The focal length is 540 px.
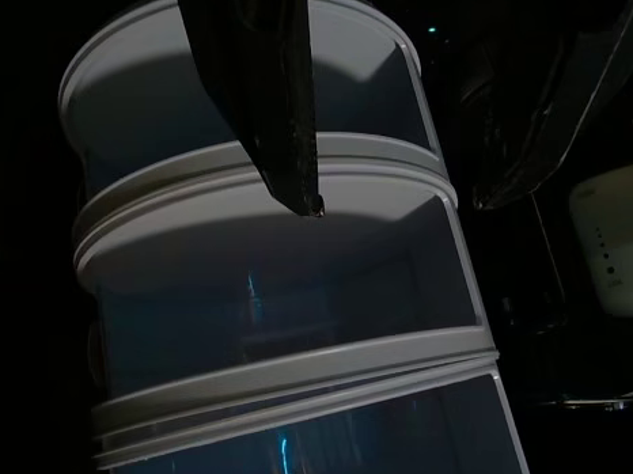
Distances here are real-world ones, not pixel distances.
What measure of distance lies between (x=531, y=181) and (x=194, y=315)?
33.1 centimetres

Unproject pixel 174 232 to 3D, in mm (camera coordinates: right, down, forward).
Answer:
(-69, -2, 270)

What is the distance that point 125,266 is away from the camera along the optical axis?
300 millimetres

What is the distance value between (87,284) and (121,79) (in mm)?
113

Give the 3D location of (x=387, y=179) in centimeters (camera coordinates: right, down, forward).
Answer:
(3.4, -2.7, 25.7)

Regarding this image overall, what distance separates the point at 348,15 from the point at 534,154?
230 mm

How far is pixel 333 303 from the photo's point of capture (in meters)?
0.43

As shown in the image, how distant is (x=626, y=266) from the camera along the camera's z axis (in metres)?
0.40

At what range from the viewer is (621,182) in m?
0.41

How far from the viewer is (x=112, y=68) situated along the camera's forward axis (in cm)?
29.0

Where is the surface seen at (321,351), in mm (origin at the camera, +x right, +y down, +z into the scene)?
(2, 55, 257)

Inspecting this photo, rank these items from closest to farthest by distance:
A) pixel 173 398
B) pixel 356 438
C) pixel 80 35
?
pixel 173 398 < pixel 80 35 < pixel 356 438

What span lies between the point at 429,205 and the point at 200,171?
0.13 m

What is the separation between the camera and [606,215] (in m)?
0.41

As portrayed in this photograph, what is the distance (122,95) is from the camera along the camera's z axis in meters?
0.31

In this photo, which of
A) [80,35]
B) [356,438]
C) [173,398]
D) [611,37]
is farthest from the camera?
[356,438]

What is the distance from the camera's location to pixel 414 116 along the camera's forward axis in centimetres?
31.3

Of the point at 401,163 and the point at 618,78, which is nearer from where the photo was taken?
the point at 618,78

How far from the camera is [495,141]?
92 millimetres

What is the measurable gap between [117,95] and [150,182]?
8.4 cm

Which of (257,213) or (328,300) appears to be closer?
(257,213)

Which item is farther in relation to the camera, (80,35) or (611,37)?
(80,35)

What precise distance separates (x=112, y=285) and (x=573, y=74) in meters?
0.30
